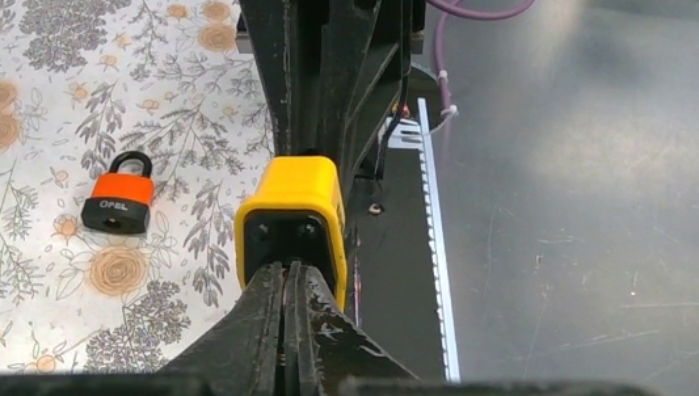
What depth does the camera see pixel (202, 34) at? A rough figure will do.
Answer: Looks like 0.54 meters.
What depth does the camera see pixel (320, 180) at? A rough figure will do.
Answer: Looks like 0.16 meters.
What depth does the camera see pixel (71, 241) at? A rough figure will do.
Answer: Looks like 0.39 meters.
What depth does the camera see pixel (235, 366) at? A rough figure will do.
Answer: Looks like 0.08 meters.
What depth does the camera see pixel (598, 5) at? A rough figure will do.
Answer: Looks like 0.67 meters.
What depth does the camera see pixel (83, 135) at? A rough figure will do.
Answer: Looks like 0.45 meters.
